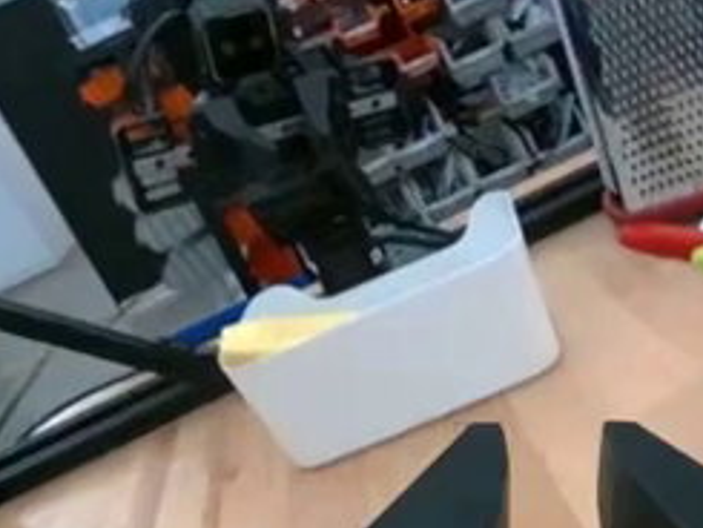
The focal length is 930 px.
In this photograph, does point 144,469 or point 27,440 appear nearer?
point 144,469

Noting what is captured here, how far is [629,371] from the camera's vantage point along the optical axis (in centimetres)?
49.1

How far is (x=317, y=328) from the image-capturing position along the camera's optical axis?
547 millimetres

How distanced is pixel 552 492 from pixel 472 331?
0.389 feet

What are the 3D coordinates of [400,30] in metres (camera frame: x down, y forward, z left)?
(-0.567, 2.291, -0.126)

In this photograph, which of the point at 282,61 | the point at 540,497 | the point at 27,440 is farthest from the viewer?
the point at 27,440

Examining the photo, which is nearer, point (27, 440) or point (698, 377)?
point (698, 377)

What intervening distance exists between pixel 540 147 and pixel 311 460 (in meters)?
1.932

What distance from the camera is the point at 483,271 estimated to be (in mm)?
507

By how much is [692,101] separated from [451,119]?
1766 millimetres

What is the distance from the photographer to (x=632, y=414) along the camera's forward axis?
452 mm

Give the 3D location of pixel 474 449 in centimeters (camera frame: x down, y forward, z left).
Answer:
(1.9, 9.5, -1.3)

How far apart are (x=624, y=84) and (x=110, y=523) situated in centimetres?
45.9

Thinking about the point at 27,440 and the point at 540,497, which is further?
the point at 27,440

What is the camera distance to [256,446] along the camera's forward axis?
0.644 meters

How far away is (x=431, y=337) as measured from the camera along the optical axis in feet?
1.706

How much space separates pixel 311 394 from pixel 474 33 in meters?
1.887

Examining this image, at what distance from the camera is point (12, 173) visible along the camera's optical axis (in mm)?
5099

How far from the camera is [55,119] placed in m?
4.365

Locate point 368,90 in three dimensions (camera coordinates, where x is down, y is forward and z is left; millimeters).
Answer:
(-112, 614, -13)

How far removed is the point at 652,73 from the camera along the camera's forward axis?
24.51 inches

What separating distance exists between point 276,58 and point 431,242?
0.769 ft

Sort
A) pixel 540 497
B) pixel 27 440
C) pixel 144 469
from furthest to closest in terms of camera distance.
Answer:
pixel 27 440 > pixel 144 469 > pixel 540 497
